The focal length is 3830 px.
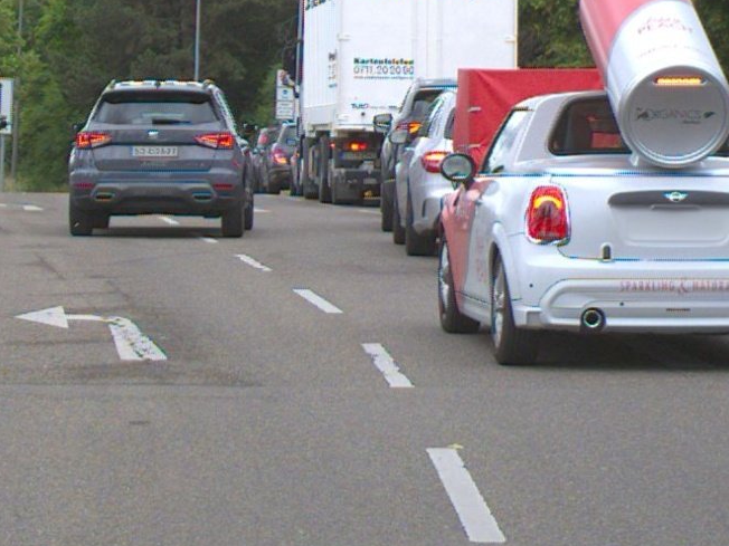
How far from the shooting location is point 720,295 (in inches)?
753

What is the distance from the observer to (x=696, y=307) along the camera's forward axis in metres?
19.1

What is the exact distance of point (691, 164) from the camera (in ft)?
63.1

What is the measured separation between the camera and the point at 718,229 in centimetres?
1929

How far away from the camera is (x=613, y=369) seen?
1965 cm

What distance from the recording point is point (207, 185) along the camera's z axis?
3652 cm

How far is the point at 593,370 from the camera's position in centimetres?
1925

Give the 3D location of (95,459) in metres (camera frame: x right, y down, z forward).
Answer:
(-1.02, 0.70, 14.52)

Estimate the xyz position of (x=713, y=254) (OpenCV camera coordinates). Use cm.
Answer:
(175, -9, 1921)

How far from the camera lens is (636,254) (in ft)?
62.8

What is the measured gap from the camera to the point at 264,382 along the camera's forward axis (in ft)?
59.4
